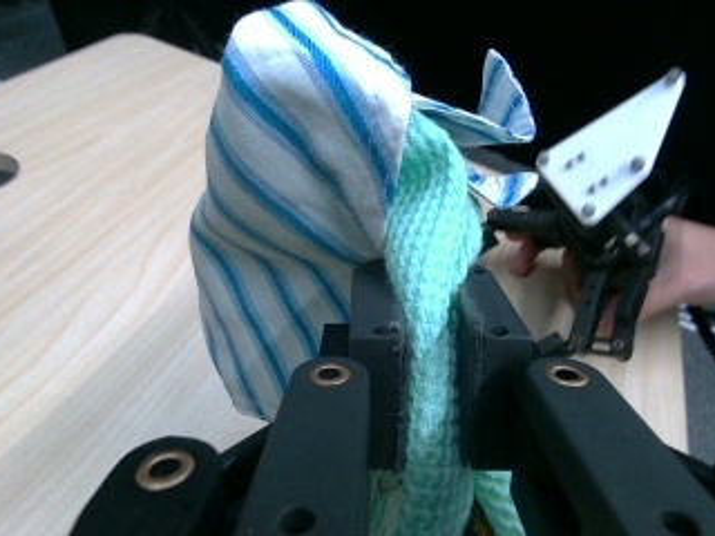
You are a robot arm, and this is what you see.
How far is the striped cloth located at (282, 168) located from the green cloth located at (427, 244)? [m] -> 0.032 meters
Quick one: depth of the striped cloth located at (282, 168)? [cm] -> 9.6 centimeters
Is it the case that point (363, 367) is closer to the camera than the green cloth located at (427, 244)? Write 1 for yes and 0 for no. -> 1
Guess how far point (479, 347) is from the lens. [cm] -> 7.7 centimeters
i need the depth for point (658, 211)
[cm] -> 25.6 centimeters
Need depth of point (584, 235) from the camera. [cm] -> 27.8 centimeters
